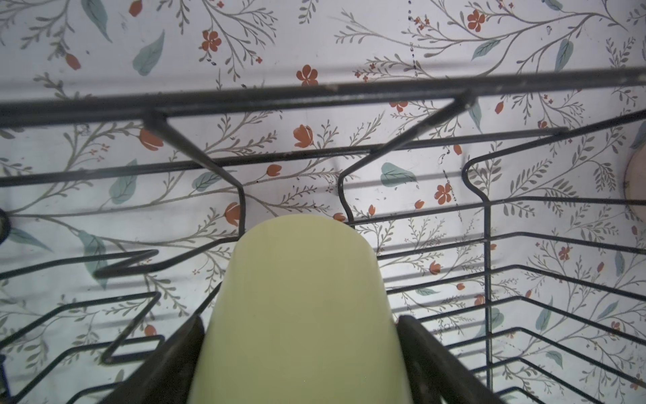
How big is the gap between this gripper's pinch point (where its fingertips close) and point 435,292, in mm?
141

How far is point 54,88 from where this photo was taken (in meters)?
0.143

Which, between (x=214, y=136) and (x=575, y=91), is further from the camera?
(x=575, y=91)

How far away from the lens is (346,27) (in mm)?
161

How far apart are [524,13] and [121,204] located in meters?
0.326

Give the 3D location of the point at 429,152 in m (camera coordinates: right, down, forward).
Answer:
(0.095, -0.035, 0.175)

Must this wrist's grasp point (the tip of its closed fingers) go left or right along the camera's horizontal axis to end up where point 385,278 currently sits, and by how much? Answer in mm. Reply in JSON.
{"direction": "right", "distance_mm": 63}

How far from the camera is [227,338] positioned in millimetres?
67

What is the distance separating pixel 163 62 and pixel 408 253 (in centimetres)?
20.8

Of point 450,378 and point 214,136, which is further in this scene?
point 214,136

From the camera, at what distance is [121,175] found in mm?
152

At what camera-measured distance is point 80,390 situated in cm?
16.0

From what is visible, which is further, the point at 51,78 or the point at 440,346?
the point at 51,78

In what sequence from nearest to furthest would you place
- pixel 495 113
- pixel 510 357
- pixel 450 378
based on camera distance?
pixel 450 378, pixel 495 113, pixel 510 357

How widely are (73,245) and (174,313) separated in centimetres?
7.9

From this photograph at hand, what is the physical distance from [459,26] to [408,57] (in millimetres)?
46

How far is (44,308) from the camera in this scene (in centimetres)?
15.3

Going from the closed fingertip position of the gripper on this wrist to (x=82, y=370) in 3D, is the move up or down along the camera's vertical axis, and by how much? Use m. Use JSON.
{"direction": "down", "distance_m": 0.062}

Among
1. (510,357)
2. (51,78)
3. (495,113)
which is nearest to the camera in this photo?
(51,78)

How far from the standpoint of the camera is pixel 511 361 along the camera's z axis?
201mm

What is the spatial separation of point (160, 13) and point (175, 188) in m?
0.107

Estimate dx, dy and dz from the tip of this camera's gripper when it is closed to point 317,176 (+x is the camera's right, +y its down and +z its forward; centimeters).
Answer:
(0.7, -6.7, 7.1)

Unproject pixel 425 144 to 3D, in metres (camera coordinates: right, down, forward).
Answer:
(0.092, -0.040, 0.174)

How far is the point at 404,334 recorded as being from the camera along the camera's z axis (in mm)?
88

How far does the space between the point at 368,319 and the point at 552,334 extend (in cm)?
25.2

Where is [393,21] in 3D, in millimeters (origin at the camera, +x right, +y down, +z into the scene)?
(63, -122, 164)

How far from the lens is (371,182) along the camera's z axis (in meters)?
0.172
